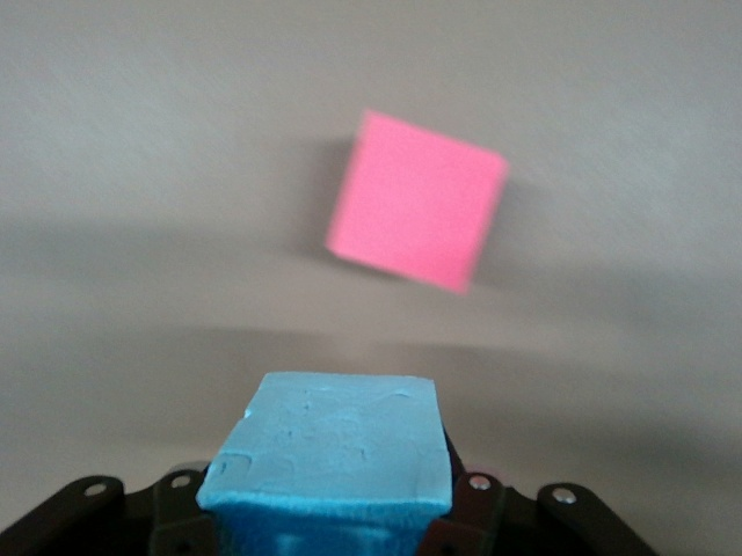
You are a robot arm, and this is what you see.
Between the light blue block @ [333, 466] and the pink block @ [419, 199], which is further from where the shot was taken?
pink block
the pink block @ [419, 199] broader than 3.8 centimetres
yep
